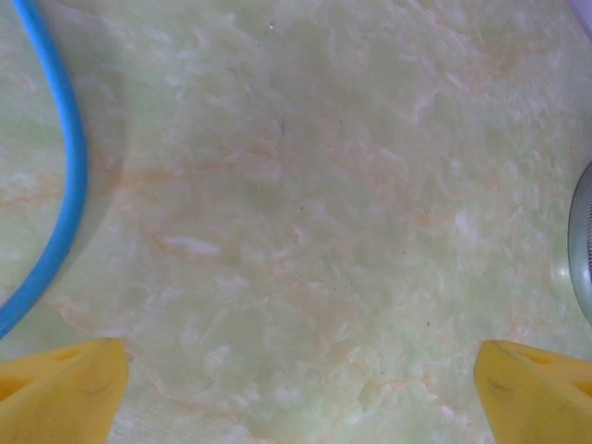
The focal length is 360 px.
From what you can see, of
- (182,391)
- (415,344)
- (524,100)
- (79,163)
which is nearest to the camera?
(79,163)

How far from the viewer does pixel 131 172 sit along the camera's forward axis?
0.587 ft

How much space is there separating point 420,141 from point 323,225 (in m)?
0.110

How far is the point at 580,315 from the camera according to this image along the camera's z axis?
38.3cm

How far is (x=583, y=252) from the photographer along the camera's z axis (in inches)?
14.47

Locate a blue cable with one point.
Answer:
(76, 185)

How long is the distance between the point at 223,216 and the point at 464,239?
204 mm

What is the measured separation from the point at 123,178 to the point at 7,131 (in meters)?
0.049

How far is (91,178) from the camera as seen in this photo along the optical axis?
0.170 m

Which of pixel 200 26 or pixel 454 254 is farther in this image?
pixel 454 254

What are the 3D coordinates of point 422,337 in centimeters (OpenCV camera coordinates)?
(9.4, 8.6, 26.9)

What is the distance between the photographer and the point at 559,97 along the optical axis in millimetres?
381

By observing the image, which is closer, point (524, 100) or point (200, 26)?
point (200, 26)

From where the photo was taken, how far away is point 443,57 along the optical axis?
0.295m

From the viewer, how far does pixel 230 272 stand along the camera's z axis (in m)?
0.201

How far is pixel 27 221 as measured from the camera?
157mm

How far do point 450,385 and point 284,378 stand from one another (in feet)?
0.490

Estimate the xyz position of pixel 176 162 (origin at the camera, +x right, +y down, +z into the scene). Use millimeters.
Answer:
(-63, -31, 189)
